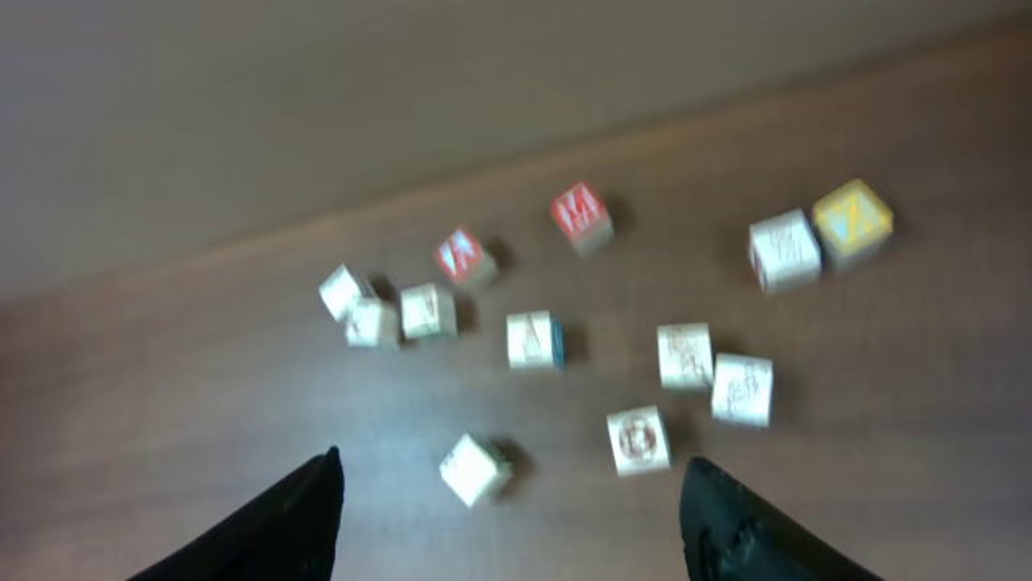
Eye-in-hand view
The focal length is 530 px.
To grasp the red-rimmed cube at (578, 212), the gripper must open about 1.3 inches.
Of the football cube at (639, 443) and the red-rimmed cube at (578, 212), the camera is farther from the red-rimmed cube.
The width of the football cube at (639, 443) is 1.2 inches.
